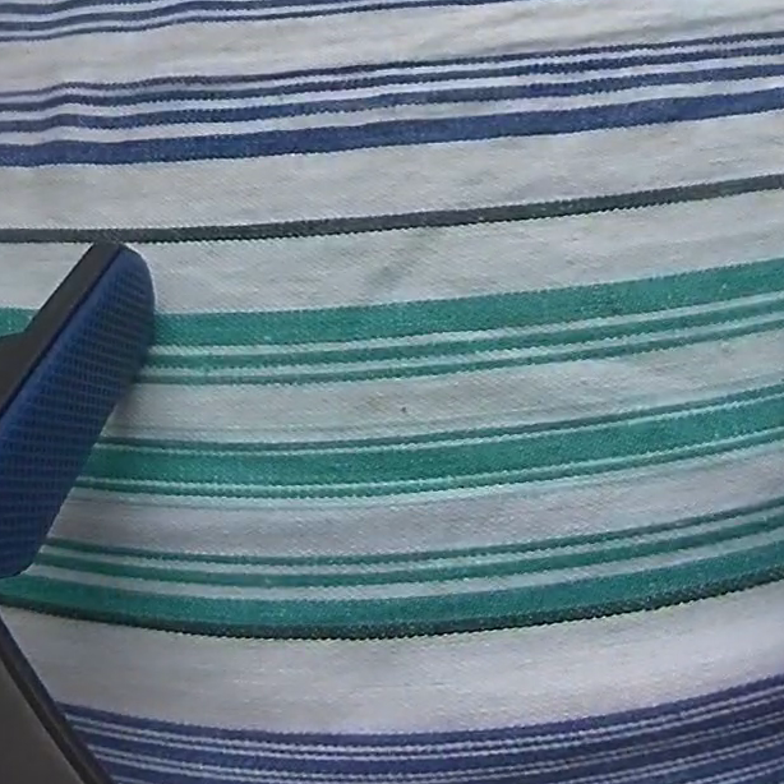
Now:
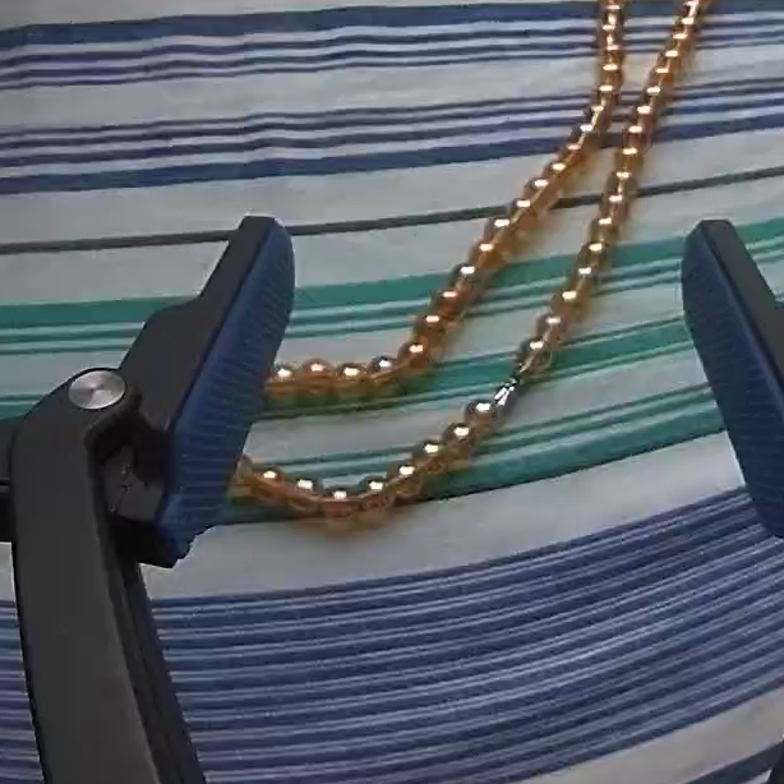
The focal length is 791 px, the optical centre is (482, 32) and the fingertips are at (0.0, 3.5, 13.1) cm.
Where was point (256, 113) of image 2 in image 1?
[60, 82]
